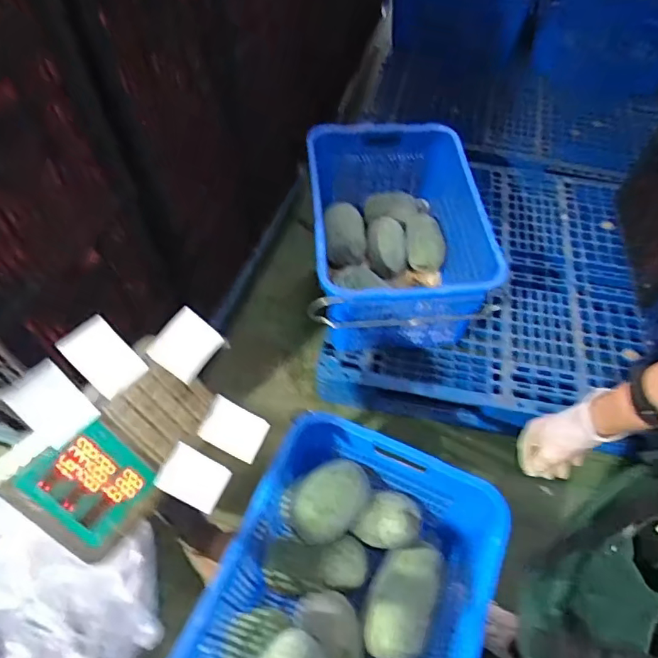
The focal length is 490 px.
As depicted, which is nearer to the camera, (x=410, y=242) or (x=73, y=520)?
(x=73, y=520)

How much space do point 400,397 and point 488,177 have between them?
3.144 feet

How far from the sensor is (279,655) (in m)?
0.776

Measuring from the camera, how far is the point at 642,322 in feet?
4.555

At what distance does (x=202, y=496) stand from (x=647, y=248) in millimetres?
1464

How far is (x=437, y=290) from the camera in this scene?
106.3cm

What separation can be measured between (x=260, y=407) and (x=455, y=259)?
0.708m

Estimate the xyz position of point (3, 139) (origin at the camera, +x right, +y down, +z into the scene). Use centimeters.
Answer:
(-40.1, -23.4, 62.6)

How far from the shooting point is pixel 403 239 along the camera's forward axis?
142.7 centimetres

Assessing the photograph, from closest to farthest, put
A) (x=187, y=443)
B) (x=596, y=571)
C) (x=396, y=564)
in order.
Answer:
(x=596, y=571)
(x=187, y=443)
(x=396, y=564)

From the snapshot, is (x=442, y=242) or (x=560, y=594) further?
(x=442, y=242)

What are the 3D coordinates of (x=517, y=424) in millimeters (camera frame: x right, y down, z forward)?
(504, 254, 1285)

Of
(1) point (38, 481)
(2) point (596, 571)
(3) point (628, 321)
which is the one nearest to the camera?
(2) point (596, 571)

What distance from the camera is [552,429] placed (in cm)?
58.9

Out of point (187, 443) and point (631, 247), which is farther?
point (631, 247)

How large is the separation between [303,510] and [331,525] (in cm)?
6.0

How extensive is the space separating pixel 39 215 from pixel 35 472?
0.366 meters

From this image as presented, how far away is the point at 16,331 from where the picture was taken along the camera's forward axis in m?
0.715

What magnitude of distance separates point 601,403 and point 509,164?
1528 millimetres

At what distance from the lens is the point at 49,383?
0.564 metres

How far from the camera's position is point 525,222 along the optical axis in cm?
166.0

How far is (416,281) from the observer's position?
1.477 m

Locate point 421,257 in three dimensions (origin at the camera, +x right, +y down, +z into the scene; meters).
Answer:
(0.270, -0.208, 1.416)
